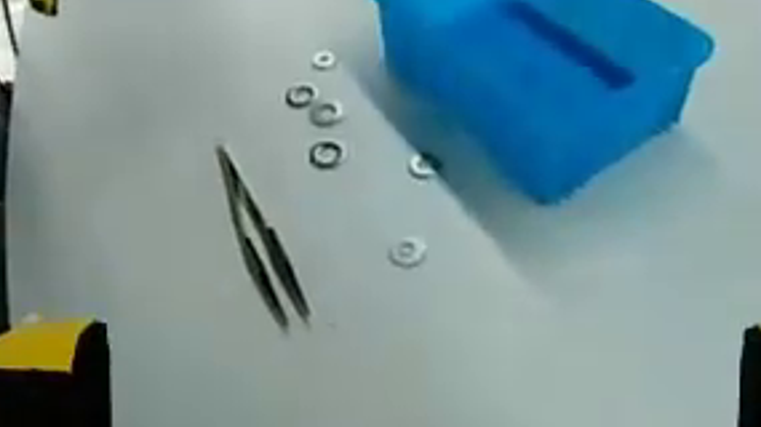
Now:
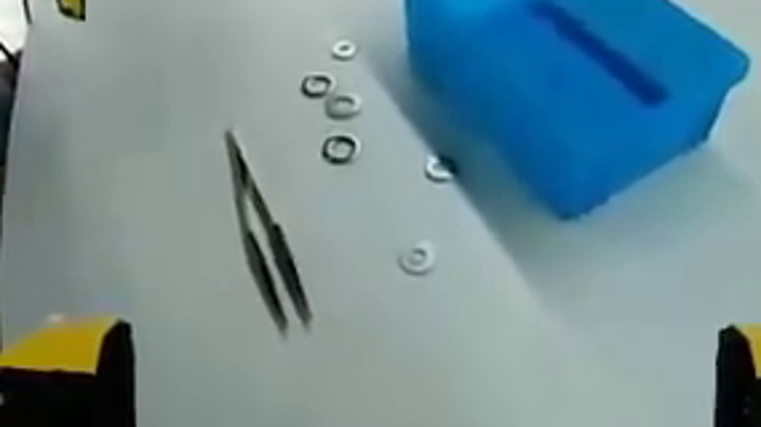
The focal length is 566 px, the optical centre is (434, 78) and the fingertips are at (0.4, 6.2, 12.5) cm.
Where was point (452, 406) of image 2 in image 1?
[448, 390]
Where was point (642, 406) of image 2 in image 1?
[632, 383]
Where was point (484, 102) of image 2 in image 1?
[461, 100]
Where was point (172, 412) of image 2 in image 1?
[165, 416]
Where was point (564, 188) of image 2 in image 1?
[542, 176]
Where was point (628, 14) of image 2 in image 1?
[597, 7]
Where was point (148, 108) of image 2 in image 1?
[137, 128]
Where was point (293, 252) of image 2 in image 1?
[288, 253]
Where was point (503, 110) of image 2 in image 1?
[479, 107]
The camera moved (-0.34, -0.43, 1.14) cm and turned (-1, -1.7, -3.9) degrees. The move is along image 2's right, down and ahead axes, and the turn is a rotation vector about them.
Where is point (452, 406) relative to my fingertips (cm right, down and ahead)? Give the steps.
Match in image 1: (448, 390)
Lens distortion: too large to triangulate
Depth by eye ≈ 18.0 cm
Right of the camera ≈ 0.7 cm
Down from the camera ≈ 11.9 cm
From the fingertips = (right, down, depth) − fingertips = (0.7, 11.9, 18.0) − (0.4, 6.2, 12.5) = (0.3, 5.7, 5.5) cm
Between the fingers? no
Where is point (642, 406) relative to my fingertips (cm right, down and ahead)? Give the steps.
Match in image 1: (632, 383)
Lens distortion: too large to triangulate
Depth by eye ≈ 17.5 cm
Right of the camera ≈ 7.8 cm
Down from the camera ≈ 12.3 cm
From the fingertips = (right, down, depth) − fingertips = (7.8, 12.3, 17.5) − (0.4, 6.2, 12.5) = (7.4, 6.1, 5.0) cm
Between the fingers? no
